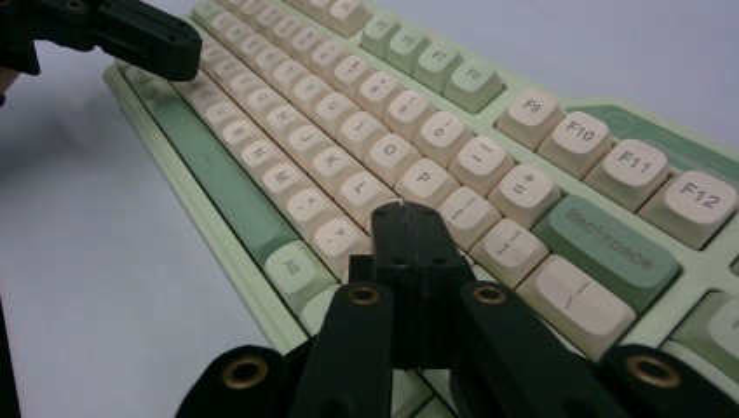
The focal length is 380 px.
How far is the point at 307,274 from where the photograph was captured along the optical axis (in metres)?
0.128

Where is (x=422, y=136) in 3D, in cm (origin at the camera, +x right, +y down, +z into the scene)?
(2.1, -2.7, 14.5)

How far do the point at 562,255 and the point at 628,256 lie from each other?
17mm

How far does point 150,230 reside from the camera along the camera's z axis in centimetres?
18.8

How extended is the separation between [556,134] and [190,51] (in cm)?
15.7

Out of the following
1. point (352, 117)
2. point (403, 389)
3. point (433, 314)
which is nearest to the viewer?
point (433, 314)

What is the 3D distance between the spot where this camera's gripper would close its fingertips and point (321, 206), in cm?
3.9

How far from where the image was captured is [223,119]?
177 mm

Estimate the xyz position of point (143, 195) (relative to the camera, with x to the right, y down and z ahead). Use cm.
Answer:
(-12.0, -0.7, 20.2)

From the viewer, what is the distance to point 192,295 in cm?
16.4

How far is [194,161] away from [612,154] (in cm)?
16.3

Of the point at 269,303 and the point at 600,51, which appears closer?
the point at 269,303

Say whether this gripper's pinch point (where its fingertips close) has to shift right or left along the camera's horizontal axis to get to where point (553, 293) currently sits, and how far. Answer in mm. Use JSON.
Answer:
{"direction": "right", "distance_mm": 44}

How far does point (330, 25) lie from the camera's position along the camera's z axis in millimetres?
202

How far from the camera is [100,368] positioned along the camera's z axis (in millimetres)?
153

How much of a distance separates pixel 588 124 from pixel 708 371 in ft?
0.253

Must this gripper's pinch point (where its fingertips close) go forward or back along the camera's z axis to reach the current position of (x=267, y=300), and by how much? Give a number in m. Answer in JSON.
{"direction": "forward", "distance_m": 0.019}

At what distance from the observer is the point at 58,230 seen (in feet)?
0.655

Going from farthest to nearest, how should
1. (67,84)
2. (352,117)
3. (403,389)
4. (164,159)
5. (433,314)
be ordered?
(67,84) > (164,159) > (352,117) > (403,389) > (433,314)

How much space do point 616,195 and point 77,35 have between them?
0.219 metres

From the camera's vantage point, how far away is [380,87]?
16.2 centimetres

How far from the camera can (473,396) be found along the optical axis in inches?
2.48

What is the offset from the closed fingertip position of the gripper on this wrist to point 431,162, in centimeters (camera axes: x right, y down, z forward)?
(1.4, -2.3, 2.7)

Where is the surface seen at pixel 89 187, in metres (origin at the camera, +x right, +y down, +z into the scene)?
(-0.158, -0.012, 0.214)

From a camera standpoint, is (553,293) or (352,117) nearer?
(553,293)

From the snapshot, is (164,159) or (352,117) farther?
(164,159)

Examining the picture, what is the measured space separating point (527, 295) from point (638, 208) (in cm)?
4.6
